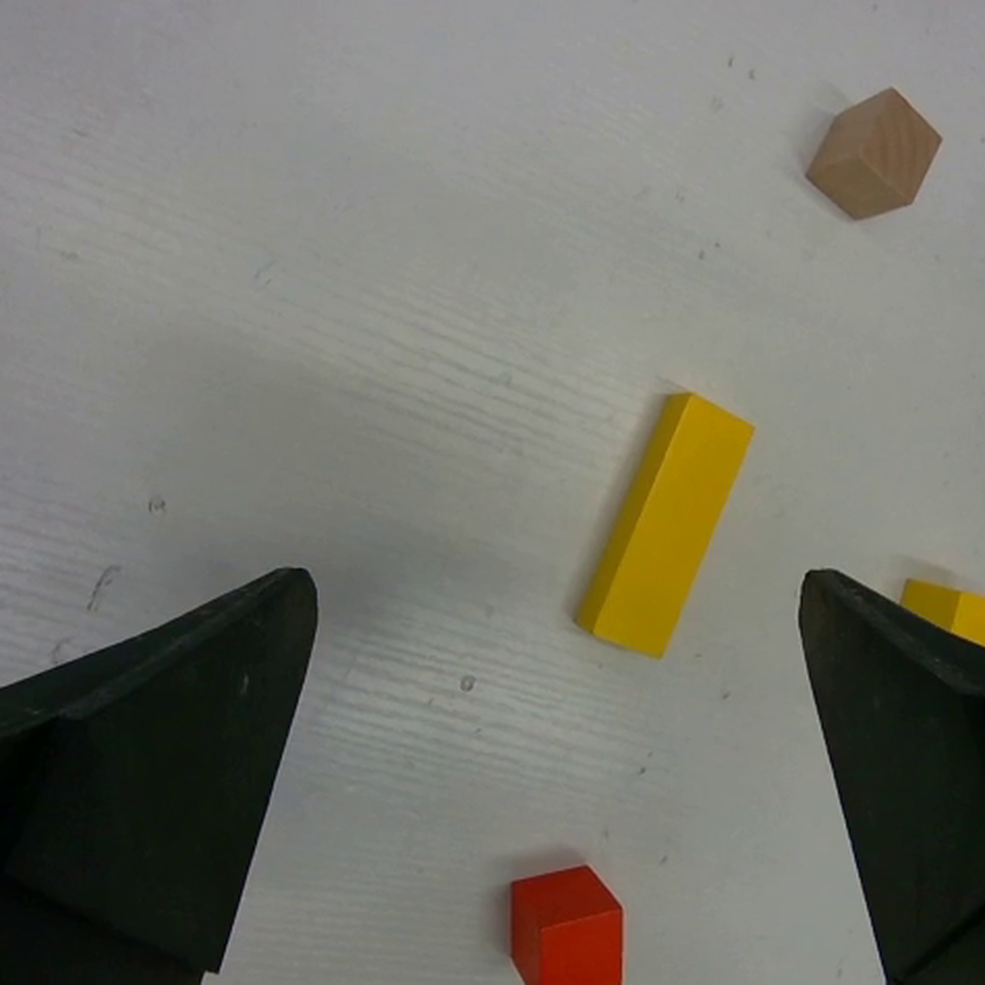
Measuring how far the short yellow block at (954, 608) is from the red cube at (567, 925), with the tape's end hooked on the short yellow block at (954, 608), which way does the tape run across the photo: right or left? left
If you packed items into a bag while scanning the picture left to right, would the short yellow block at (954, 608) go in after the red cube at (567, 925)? yes
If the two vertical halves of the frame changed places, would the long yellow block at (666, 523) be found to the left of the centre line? yes
